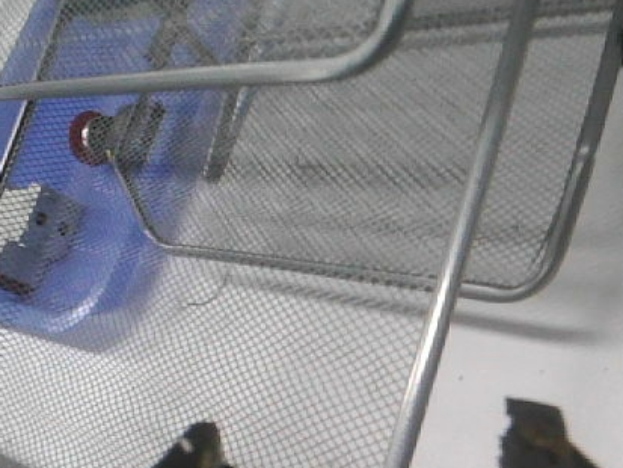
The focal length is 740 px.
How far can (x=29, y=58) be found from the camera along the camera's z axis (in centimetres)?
29.0

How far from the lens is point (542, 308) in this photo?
0.936 ft

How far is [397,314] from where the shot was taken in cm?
32.5

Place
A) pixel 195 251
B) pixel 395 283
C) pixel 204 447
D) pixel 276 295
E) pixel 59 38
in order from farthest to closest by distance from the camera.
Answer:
pixel 195 251, pixel 276 295, pixel 395 283, pixel 59 38, pixel 204 447

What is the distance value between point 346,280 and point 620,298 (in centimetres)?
12.8

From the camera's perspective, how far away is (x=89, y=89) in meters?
0.237

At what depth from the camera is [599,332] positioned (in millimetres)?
268

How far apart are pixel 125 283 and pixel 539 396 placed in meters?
0.262

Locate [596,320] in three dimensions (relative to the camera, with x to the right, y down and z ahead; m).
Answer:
(0.107, 0.032, 0.271)

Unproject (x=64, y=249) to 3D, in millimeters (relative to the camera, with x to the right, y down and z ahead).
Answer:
(-144, 10, 445)

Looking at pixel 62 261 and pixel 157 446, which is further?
pixel 62 261

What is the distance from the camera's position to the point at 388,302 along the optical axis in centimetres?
33.0

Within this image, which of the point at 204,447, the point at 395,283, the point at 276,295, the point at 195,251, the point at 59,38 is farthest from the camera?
the point at 195,251

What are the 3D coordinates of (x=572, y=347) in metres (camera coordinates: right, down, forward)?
(0.099, 0.043, 0.272)

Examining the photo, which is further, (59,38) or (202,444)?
(59,38)

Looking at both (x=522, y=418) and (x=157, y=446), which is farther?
(x=157, y=446)

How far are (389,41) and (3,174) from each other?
0.312 meters

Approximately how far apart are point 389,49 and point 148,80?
83mm

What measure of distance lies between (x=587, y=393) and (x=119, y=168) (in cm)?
28.5

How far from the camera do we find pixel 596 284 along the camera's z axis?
10.87 inches

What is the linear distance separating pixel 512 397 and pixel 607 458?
42 mm

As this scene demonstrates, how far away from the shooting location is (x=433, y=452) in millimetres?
290

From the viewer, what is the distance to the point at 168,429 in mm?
381
